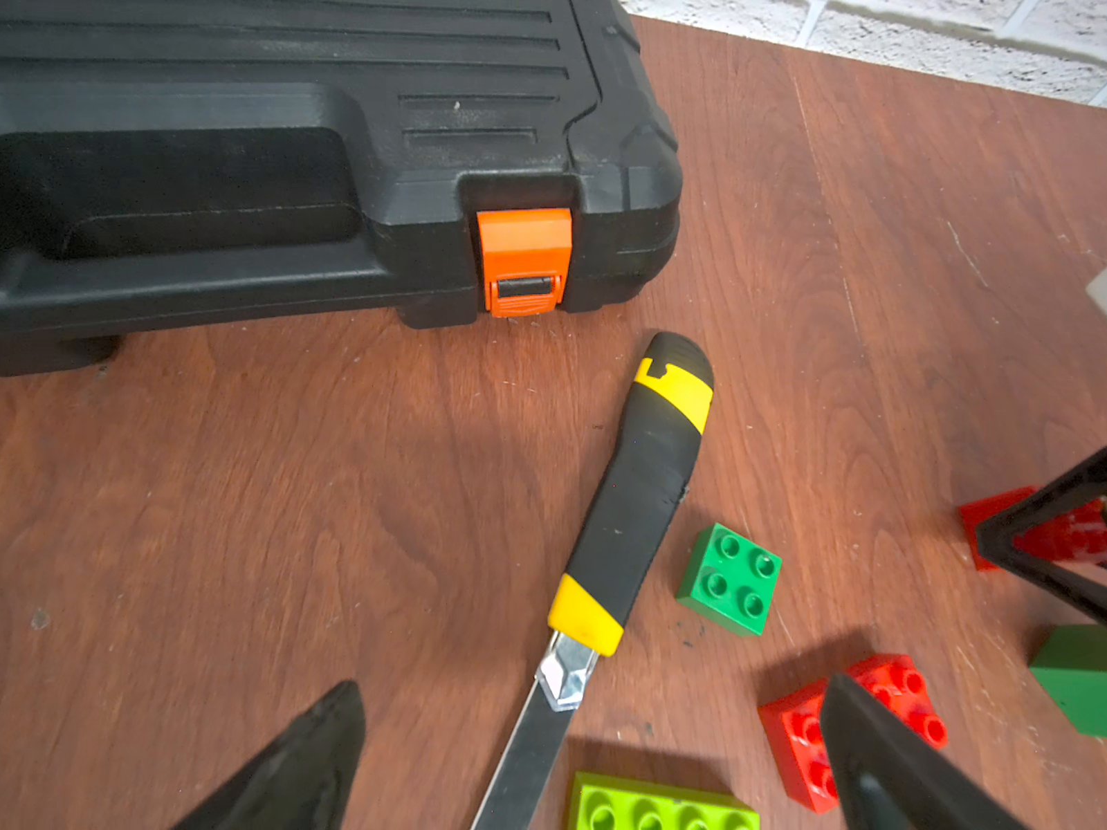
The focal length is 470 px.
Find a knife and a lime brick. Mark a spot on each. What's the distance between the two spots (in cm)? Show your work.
Knife: pixel (650, 490), depth: about 20.0 cm
Lime brick: pixel (663, 805), depth: about 15.8 cm
Gap across the image: about 9.5 cm
Depth gap = 20.0 - 15.8 = 4.2 cm
Straight-line distance = sqrt(gap across the image^2 + depth gap^2) = sqrt(9.5^2 + 4.2^2) = 10.4 cm
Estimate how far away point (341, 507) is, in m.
0.19
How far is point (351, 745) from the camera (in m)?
0.09
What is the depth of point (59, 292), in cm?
15.3
